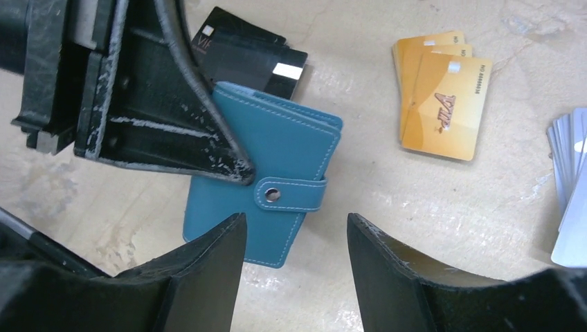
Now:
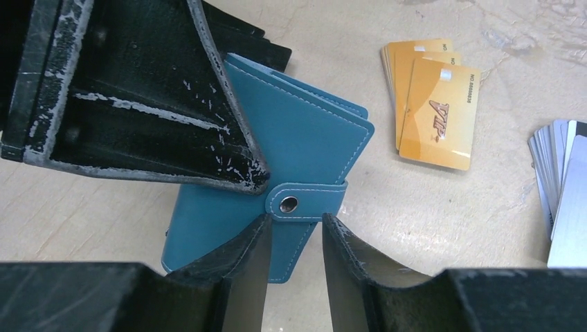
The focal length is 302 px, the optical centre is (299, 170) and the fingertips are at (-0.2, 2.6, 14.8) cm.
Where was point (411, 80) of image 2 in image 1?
[418, 74]
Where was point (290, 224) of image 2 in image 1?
[276, 213]
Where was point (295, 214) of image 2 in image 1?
[279, 204]
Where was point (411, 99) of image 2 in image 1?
[417, 93]
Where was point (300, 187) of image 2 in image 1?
[281, 181]
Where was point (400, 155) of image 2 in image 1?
[403, 146]
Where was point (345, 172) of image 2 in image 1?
[321, 170]
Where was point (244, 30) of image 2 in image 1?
[269, 39]
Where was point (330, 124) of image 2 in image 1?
[301, 131]
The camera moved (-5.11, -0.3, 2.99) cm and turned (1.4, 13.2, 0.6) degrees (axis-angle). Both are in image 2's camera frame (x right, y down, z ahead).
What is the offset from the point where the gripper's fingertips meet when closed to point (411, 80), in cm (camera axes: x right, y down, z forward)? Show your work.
Match in image 1: (418, 74)
Lens distortion: small
Corrected for the turn = (418, 74) rotated by (-1.4, -13.2, -0.6) degrees = (342, 87)
Parallax in x = 342 - 411 = -69 px
Pixels from centre = 342 - 299 = 43 px
Depth = (focal length × move right - pixels from centre × move ahead) / parallax = (302 × (-5.11) - 43 × 2.99) / (-69) = (-1543.22 - 128.57) / (-69) = -1671.79 / (-69) = 24.2 cm
Right of the camera = (x - centre x) × depth / focal length = (411 - 299) × 24.2 / 302 = 9.0 cm
Down from the camera = (y - centre y) × depth / focal length = (80 - 170) × 24.2 / 302 = -7.2 cm
From the fingertips = (right, down, depth) - fingertips = (9.0, -7.2, 24.2) - (-0.2, 2.6, 14.8) = (9.2, -9.8, 9.4) cm
Would the fingertips close on that exact spot? no
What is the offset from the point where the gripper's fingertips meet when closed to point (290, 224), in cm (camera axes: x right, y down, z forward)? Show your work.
Match in image 1: (276, 213)
Lens distortion: small
Corrected for the turn = (276, 213) rotated by (-1.4, -13.2, -0.6) degrees = (204, 223)
Parallax in x = 204 - 290 = -86 px
Pixels from centre = 204 - 299 = -95 px
Depth = (focal length × move right - pixels from centre × move ahead) / parallax = (302 × (-5.11) - (-95) × 2.99) / (-86) = (-1543.22 - (-284.05)) / (-86) = -1259.17 / (-86) = 14.6 cm
Right of the camera = (x - centre x) × depth / focal length = (290 - 299) × 14.6 / 302 = -0.4 cm
Down from the camera = (y - centre y) × depth / focal length = (224 - 170) × 14.6 / 302 = 2.6 cm
From the fingertips = (right, down, depth) - fingertips = (-0.4, 2.6, 14.6) - (-0.2, 2.6, 14.8) = (-0.2, 0.0, -0.2) cm
Would the fingertips close on that exact spot? yes
